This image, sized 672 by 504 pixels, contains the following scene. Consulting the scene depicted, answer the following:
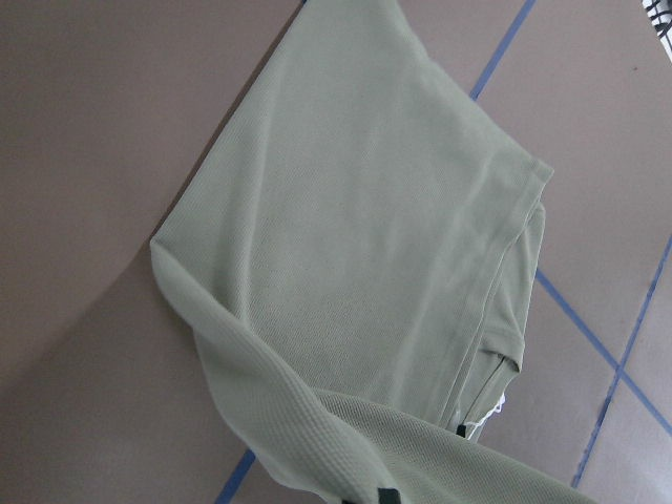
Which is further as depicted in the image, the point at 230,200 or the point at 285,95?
the point at 285,95

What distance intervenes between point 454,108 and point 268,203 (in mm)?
214

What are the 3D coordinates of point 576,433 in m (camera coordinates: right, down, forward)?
(0.284, 0.211, 0.577)

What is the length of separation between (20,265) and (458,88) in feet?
1.272

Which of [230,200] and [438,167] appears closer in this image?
[230,200]

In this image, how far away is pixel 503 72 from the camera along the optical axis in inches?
19.64

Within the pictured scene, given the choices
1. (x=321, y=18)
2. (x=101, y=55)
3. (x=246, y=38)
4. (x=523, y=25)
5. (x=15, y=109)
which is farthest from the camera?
(x=523, y=25)

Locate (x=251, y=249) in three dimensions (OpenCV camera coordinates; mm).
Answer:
(-62, -4, 353)

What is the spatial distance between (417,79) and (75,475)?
40.0 cm

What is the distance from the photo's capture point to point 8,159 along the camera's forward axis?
282mm

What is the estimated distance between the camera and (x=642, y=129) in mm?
646

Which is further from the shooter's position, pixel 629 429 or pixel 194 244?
pixel 629 429

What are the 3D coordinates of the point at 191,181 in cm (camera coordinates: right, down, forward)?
(-10.0, -5.1, 33.7)

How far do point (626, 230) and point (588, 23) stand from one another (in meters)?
0.259

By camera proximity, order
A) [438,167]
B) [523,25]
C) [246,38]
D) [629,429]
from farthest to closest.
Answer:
1. [629,429]
2. [523,25]
3. [438,167]
4. [246,38]

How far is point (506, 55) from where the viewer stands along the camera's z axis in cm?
50.1

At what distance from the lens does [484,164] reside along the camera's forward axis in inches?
19.08

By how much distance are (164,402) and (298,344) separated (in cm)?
10.3

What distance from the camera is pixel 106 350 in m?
0.309

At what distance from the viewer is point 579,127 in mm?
570

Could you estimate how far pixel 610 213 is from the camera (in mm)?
608

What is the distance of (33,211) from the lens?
289 millimetres

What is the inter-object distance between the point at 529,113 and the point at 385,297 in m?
0.269
